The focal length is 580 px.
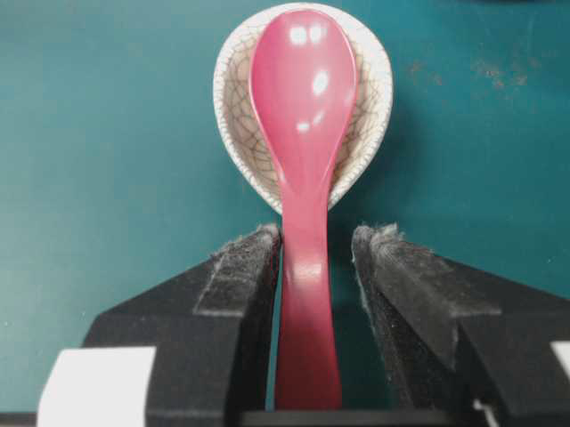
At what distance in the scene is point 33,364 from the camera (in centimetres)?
17.7

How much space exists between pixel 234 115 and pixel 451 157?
0.08m

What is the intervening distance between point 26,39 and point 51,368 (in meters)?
0.14

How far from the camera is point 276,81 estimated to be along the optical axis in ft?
0.66

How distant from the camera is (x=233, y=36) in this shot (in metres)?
0.21

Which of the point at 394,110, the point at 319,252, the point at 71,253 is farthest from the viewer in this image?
the point at 394,110

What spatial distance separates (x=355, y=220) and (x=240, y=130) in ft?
0.17

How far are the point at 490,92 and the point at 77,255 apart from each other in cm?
17.0

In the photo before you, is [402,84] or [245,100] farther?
[402,84]

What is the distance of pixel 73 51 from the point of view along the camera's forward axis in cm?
24.0

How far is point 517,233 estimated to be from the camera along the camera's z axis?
0.20 meters

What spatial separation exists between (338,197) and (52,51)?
5.54 inches

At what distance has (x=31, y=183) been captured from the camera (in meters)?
0.21

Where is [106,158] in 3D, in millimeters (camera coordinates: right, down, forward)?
(-65, -23, 215)

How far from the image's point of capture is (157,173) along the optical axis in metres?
0.21

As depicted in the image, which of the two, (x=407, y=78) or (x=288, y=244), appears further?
(x=407, y=78)

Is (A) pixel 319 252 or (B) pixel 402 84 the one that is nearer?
(A) pixel 319 252

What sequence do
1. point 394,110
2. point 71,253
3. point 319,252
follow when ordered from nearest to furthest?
point 319,252 < point 71,253 < point 394,110

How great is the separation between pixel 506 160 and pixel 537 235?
0.03 metres

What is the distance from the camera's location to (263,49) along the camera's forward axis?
0.20 m

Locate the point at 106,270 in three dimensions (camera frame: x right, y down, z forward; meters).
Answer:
(-0.058, 0.016, 0.193)

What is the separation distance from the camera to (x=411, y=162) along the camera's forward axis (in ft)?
0.71

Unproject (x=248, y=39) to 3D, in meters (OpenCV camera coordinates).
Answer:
(-0.012, -0.066, 0.208)
